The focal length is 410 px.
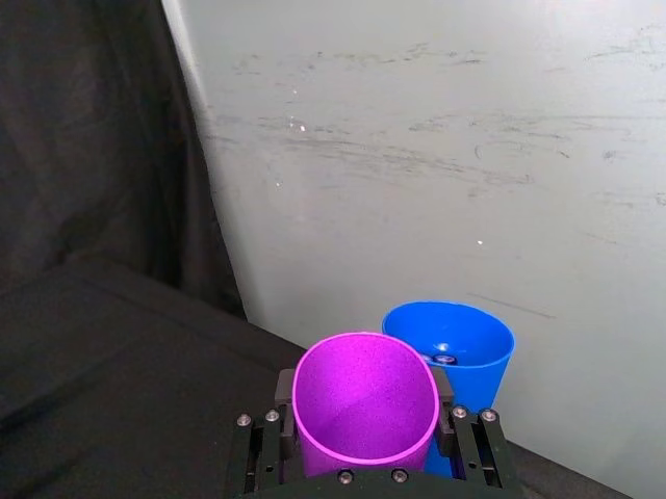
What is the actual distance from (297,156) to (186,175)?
0.26m

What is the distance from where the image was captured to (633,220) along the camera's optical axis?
1.469 feet

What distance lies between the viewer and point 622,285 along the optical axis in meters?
0.48

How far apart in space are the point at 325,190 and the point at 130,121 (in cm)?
37.8

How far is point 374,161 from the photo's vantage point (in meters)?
0.64

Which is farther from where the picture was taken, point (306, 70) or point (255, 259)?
point (255, 259)

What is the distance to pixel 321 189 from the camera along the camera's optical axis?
734 mm

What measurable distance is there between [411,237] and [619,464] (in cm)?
44.3

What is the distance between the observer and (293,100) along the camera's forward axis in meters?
0.69

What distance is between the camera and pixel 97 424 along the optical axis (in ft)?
1.30

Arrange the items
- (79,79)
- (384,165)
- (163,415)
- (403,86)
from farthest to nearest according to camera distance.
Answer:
(79,79), (384,165), (403,86), (163,415)

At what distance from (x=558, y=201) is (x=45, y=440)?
1.977 ft

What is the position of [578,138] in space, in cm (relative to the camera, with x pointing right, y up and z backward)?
(27.1, 12.3, -44.8)

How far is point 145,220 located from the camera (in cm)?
80.7

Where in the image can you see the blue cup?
(464, 358)

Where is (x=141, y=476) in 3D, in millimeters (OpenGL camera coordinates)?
(-161, -192, -343)

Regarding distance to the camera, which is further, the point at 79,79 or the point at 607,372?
the point at 79,79

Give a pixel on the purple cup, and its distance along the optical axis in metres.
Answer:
(364, 400), 0.171 metres

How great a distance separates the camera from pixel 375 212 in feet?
2.22
